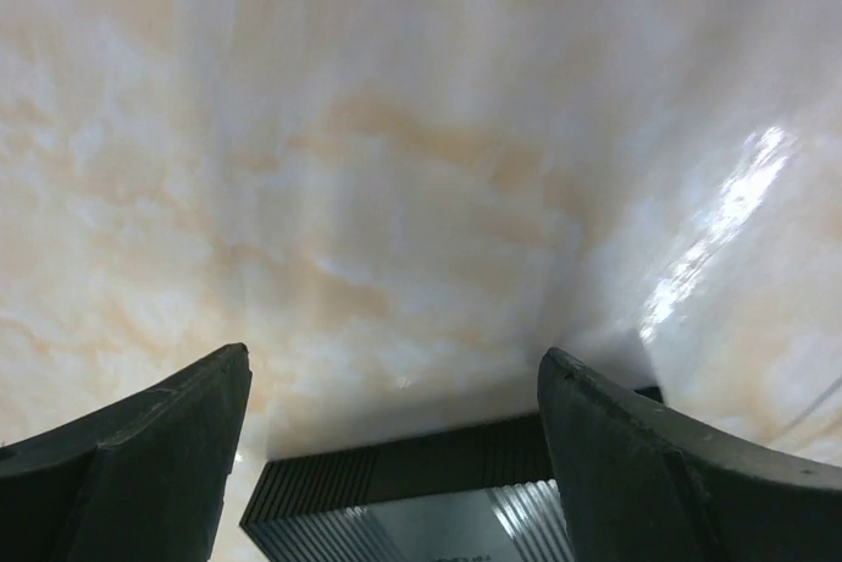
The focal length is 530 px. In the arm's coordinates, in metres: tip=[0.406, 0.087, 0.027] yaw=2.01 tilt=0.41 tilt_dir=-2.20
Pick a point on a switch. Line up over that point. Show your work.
Switch: pixel (436, 525)
Going straight down, the gripper lands at: (395, 342)
Gap right in the picture ~ 0.017 m
Gap up in the picture ~ -0.050 m
Picture right, in the arm's axes = (cos(yaw), sin(yaw)) = (cos(2.01), sin(2.01)) = (-0.425, 0.905)
Picture up, in the arm's axes = (-sin(yaw), cos(yaw)) = (-0.905, -0.425)
Move = gap right * picture right + gap up * picture up = 0.017 * (-0.425, 0.905) + (-0.050) * (-0.905, -0.425) = (0.038, 0.037) m
Goal = tip + move = (0.406, 0.087) + (0.038, 0.037) = (0.444, 0.124) m
Length of the move = sqrt(0.038**2 + 0.037**2) = 0.053 m
Already lined up (within 0.02 m)? 0.053 >= 0.02, so no
